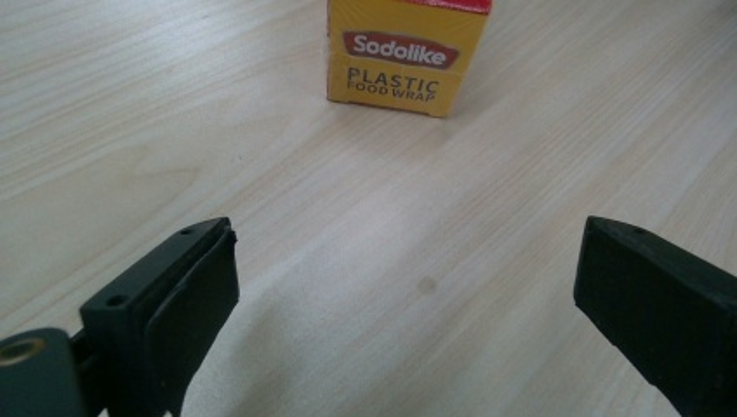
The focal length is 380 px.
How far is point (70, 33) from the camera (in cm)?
16.6
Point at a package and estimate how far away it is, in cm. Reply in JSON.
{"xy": [402, 40], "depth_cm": 13.1}
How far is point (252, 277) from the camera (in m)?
0.127
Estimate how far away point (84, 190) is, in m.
0.135
